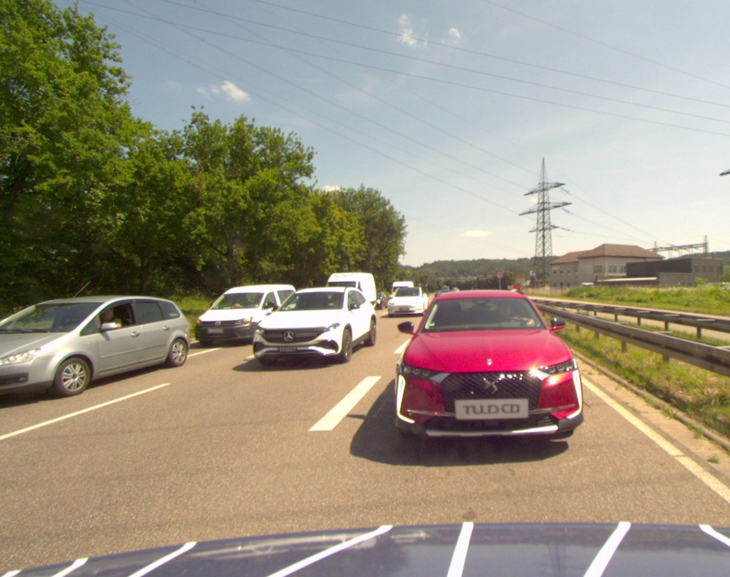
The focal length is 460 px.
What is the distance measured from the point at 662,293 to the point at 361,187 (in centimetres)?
3555

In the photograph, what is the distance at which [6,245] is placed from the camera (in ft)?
76.7

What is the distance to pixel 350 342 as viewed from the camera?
10425 mm

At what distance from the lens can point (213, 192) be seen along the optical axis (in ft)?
78.0

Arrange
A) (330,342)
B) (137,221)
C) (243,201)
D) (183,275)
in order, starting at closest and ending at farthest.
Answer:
1. (330,342)
2. (243,201)
3. (137,221)
4. (183,275)

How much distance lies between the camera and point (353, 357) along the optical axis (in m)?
11.8

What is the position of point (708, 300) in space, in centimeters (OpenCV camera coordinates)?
(2546, 84, 2959)

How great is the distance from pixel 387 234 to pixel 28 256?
117ft

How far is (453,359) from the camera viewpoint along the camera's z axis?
447 cm

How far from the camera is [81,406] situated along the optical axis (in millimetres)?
8313

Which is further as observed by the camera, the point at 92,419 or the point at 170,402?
the point at 170,402

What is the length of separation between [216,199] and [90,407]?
1560 centimetres

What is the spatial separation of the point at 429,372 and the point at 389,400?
1.42ft

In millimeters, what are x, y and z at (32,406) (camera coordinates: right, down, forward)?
(-4976, 1858, 8618)

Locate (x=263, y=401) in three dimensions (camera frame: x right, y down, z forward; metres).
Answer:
(-1.43, 1.74, 7.67)

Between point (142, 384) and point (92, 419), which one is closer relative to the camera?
point (92, 419)

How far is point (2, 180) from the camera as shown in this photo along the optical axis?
906 inches

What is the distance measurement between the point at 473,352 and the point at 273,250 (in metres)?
21.9

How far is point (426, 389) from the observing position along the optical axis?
4.04 metres

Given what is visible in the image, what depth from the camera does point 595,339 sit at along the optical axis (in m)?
10.4

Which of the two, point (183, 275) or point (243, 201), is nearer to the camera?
point (243, 201)

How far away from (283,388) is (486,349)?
4.87m

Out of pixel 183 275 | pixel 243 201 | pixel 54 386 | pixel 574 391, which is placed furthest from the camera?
pixel 183 275
